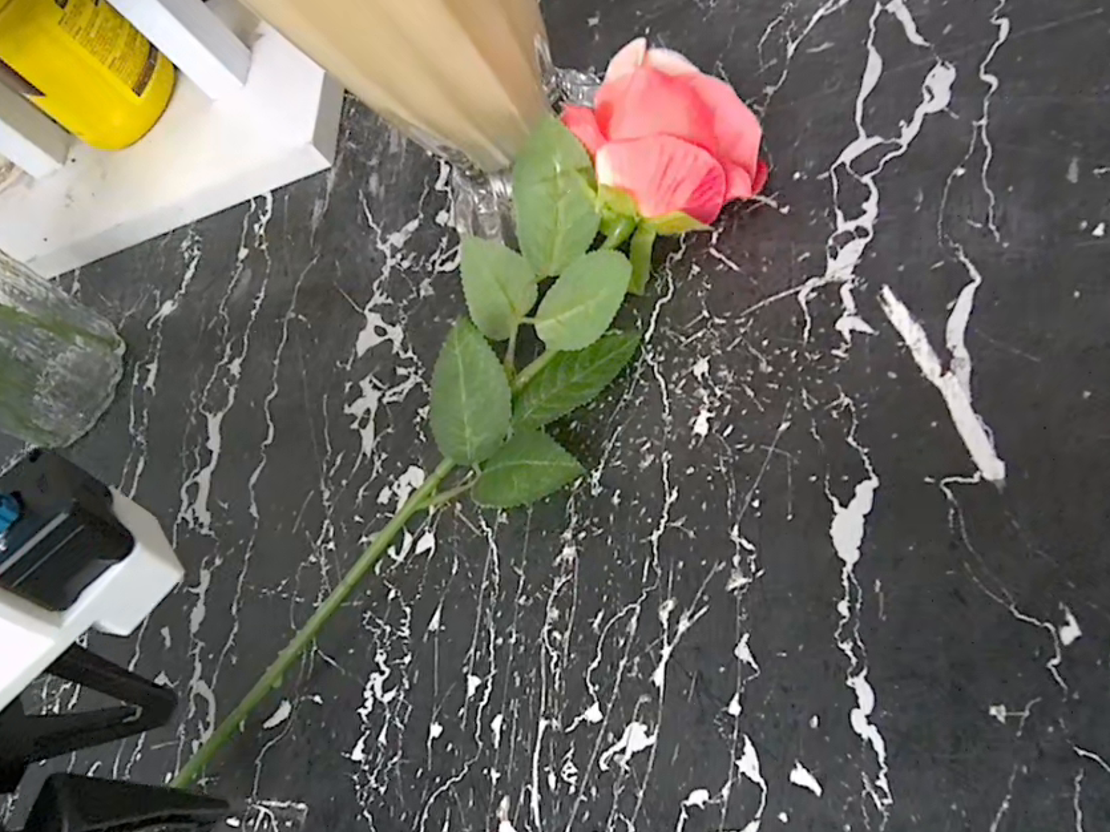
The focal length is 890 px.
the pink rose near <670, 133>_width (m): 0.06
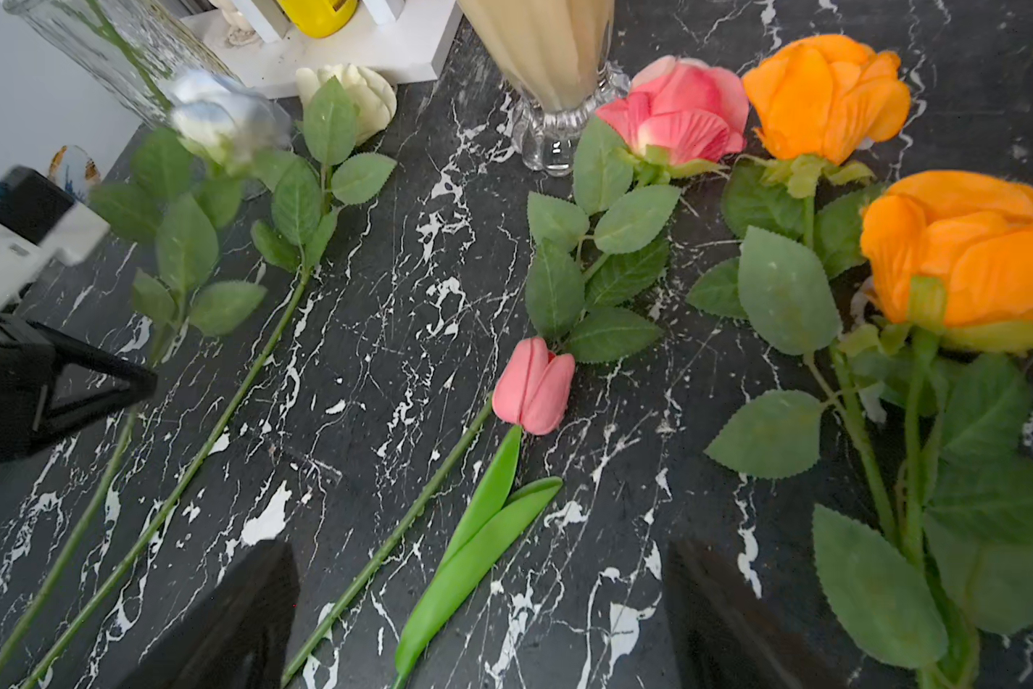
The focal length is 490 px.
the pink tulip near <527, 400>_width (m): 0.03
